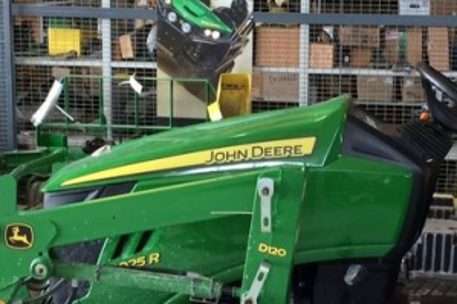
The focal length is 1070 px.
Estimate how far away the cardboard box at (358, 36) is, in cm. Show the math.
Opposite edges: (336, 35), (380, 37)
Actual size ≈ 28.4 cm
Apparent size = √((380 - 336)² + (37 - 35)²) = 44 px
Distance = focal length · actual size / apparent size = 1070 · 28.4 / 44 = 690.6 cm
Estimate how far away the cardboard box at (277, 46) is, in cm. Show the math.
Opposite edges: (254, 46), (299, 46)
Actual size ≈ 29.5 cm
Apparent size = 299 - 254 = 45 px
Distance = focal length · actual size / apparent size = 1070 · 29.5 / 45 = 701.4 cm
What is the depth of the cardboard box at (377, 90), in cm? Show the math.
Opposite edges: (356, 89), (395, 89)
Actual size ≈ 25.8 cm
Apparent size = 395 - 356 = 39 px
Distance = focal length · actual size / apparent size = 1070 · 25.8 / 39 = 707.8 cm
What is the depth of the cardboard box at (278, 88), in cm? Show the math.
Opposite edges: (252, 85), (299, 85)
Actual size ≈ 31.2 cm
Apparent size = 299 - 252 = 47 px
Distance = focal length · actual size / apparent size = 1070 · 31.2 / 47 = 710.3 cm
